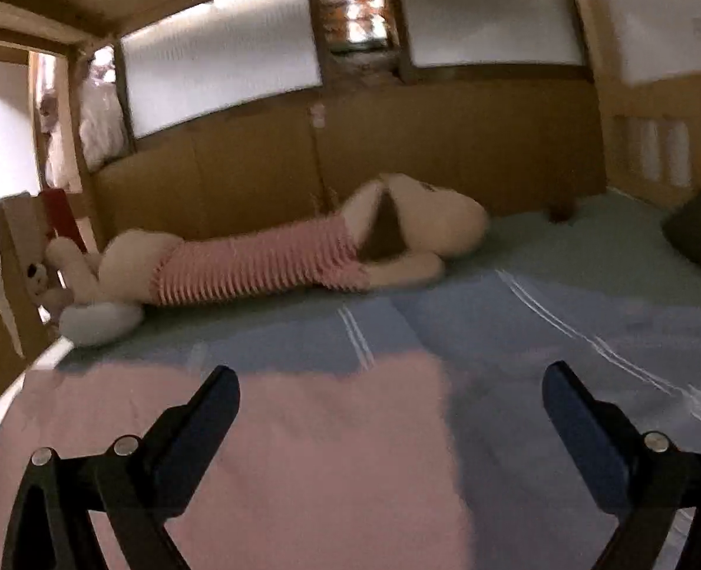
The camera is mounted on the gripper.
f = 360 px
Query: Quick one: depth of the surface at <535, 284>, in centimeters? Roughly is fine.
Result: 62 cm
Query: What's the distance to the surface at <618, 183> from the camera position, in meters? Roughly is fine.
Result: 1.05 m
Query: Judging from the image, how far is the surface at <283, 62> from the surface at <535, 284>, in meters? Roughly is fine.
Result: 1.02 m
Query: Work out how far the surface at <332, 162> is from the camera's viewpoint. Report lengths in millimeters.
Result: 1085 mm
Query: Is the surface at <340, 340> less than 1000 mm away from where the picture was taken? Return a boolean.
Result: true
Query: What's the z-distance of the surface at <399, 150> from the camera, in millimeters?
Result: 1078 mm
